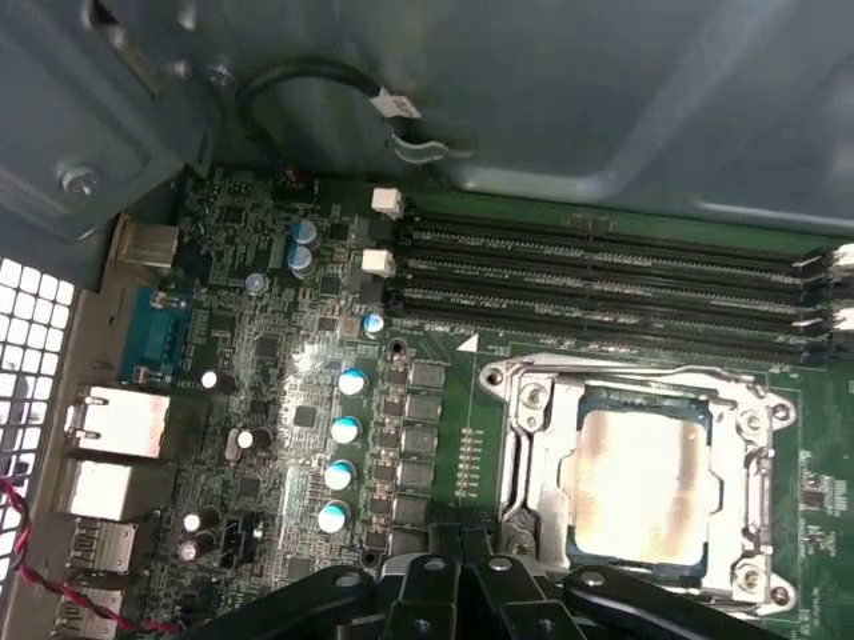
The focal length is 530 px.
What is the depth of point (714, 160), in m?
0.152
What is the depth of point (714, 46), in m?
0.110
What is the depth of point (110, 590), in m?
0.148
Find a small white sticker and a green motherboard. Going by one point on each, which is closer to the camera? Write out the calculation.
Small white sticker: at (390, 106), depth ≈ 14.5 cm
Green motherboard: at (283, 332), depth ≈ 17.7 cm
Depths: 14.5 < 17.7
Answer: small white sticker
